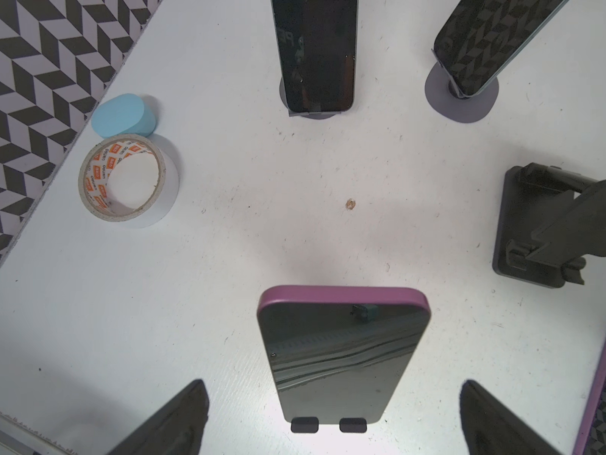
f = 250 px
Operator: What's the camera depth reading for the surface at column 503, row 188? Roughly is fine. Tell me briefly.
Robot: Approximately 269 mm.
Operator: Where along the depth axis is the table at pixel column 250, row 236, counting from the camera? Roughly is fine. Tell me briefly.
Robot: It's 288 mm away.
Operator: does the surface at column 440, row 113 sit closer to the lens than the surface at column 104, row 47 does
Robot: Yes.
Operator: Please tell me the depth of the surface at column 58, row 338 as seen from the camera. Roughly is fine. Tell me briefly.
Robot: The depth is 286 mm.
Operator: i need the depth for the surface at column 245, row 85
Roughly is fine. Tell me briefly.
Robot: 337 mm or so.
